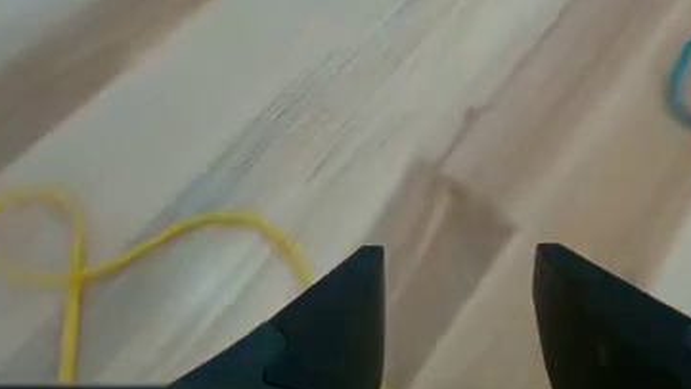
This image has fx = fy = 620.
What depth does the camera see pixel x=454, y=366 at?
about 17.7 cm
What's the z-distance of pixel x=69, y=190 from the camera?
about 19.1 cm
Now find how far pixel x=69, y=190 is from pixel x=485, y=83.
about 13.7 cm
